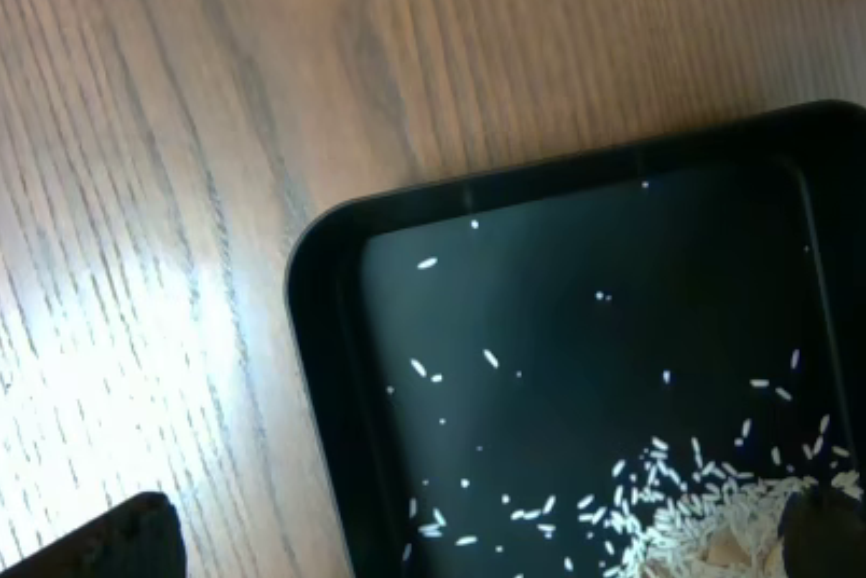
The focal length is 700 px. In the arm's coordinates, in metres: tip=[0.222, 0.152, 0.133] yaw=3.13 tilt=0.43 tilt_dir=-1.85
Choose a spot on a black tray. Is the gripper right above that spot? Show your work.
Black tray: pixel (347, 324)
Spot straight below the gripper: (427, 362)
Error right in the image ≈ -0.026 m
Error up in the image ≈ 0.013 m
Image right, in the arm's axes = (cos(yaw), sin(yaw)) = (cos(3.13), sin(3.13)) = (-1.000, 0.012)
Image up, in the arm's axes = (-sin(yaw), cos(yaw)) = (-0.012, -1.000)
Move = error right · image right + error up · image up = -0.026 · (-1.000, 0.012) + 0.013 · (-0.012, -1.000) = (0.026, -0.013) m
New position = tip + move = (0.222, 0.152) + (0.026, -0.013) = (0.248, 0.139) m
Distance to move = √(0.026² + (-0.013)²) = 0.029 m
Lined up (within 0.02 m)? 0.029 ≥ 0.02, so no
